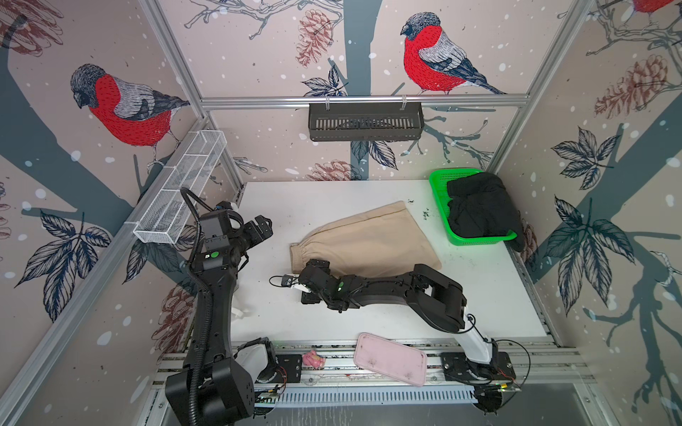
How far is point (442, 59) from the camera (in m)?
0.87
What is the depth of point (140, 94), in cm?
71.0
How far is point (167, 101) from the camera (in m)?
0.81
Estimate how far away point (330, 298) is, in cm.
68.3
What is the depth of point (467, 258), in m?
0.97
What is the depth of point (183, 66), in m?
0.83
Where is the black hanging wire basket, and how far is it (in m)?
(339, 121), 0.953 m
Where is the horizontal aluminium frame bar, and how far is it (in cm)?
(315, 102), 92.7 cm
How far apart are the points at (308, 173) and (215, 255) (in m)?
0.75
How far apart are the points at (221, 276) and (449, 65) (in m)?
0.93
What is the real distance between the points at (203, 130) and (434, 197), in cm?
92.1
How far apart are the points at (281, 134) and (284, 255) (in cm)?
49.6
